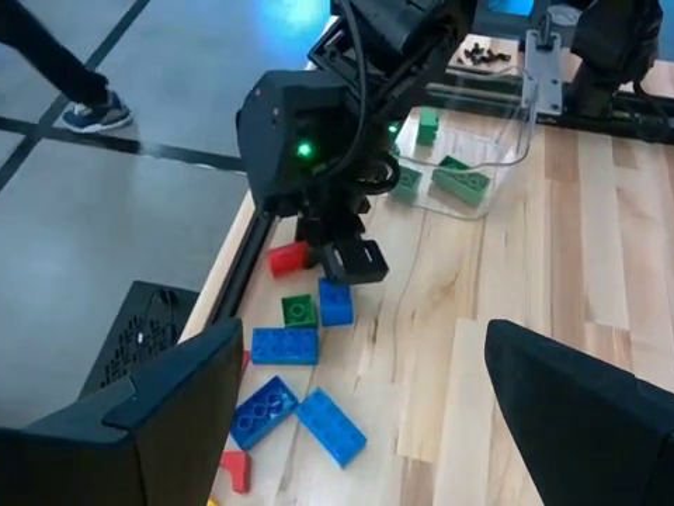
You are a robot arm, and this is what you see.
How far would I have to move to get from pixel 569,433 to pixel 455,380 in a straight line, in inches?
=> approximately 15.2 in
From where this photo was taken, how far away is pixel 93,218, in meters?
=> approximately 1.585 m
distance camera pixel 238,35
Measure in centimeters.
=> approximately 216.9 cm
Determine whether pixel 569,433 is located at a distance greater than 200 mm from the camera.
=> nope
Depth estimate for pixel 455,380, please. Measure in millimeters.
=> approximately 442 mm
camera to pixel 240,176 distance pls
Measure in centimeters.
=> approximately 169.8 cm
